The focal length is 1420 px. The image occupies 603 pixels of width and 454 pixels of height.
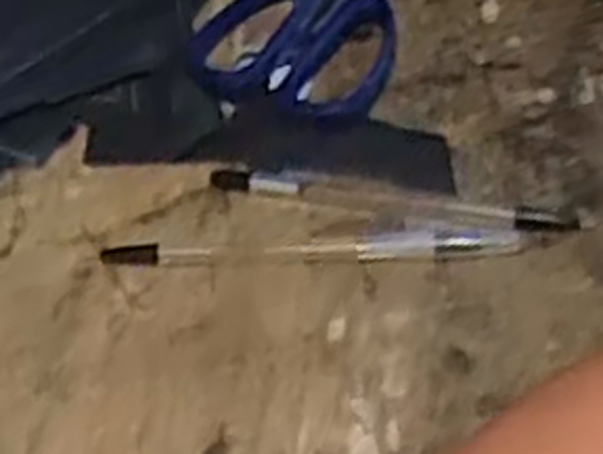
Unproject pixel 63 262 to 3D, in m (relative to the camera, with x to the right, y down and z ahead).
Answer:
(-0.088, 0.013, 0.525)

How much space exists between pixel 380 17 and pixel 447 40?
0.030 meters

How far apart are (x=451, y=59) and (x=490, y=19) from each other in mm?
30

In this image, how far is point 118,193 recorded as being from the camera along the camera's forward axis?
0.547 m

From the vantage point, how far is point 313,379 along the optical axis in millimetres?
483

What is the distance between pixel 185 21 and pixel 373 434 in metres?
0.215

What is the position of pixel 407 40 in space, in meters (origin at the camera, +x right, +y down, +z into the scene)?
(0.044, -0.077, 0.585)

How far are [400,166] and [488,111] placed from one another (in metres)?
0.045

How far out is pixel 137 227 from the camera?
534 millimetres

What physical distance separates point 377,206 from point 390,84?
63 millimetres

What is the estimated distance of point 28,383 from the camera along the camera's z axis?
49.5 centimetres

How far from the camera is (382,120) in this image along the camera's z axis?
557 mm

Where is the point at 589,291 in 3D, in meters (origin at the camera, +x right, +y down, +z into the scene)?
(0.099, 0.022, 0.495)

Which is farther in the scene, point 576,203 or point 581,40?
point 581,40

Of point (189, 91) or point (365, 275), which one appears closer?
point (365, 275)

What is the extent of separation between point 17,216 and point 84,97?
57mm

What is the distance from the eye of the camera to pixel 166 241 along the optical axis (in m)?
0.529

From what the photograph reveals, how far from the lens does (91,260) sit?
1.715ft

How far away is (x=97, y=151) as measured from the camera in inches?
21.98

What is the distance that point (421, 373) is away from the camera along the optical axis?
0.482 m
